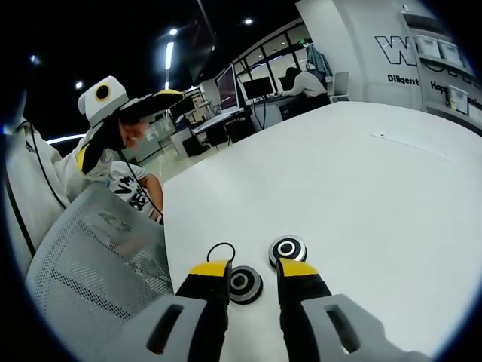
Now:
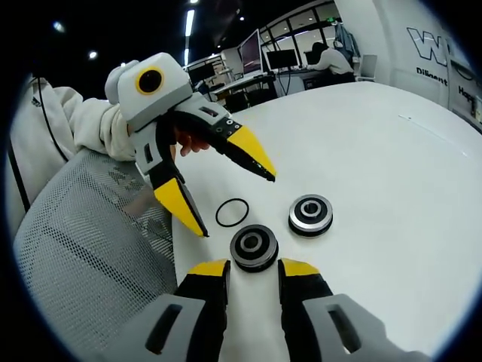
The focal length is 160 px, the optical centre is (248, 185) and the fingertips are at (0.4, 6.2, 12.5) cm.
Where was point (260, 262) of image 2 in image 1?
[248, 296]
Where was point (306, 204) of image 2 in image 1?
[282, 245]
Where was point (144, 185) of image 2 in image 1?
[134, 228]
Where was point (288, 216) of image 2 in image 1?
[268, 257]
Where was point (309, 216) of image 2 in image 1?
[285, 255]
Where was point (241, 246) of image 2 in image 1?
[231, 284]
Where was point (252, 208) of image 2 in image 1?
[238, 250]
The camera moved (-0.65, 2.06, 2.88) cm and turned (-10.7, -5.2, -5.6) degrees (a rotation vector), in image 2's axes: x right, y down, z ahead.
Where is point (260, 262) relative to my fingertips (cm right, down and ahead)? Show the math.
In image 1: (248, 296)
Lens distortion: too large to triangulate
Estimated depth ≈ 11.7 cm
Right of the camera ≈ 1.0 cm
Down from the camera ≈ 6.2 cm
From the fingertips = (right, down, depth) − fingertips = (1.0, 6.2, 11.7) − (0.4, 6.2, 12.5) = (0.6, 0.0, -0.8) cm
Between the fingers? yes
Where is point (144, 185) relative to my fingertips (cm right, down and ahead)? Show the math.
In image 1: (134, 228)
Lens distortion: too large to triangulate
Estimated depth ≈ 24.5 cm
Right of the camera ≈ -18.6 cm
Down from the camera ≈ 0.1 cm
From the fingertips = (right, down, depth) − fingertips = (-18.6, 0.1, 24.5) − (0.4, 6.2, 12.5) = (-19.0, -6.1, 12.0) cm
Between the fingers? no
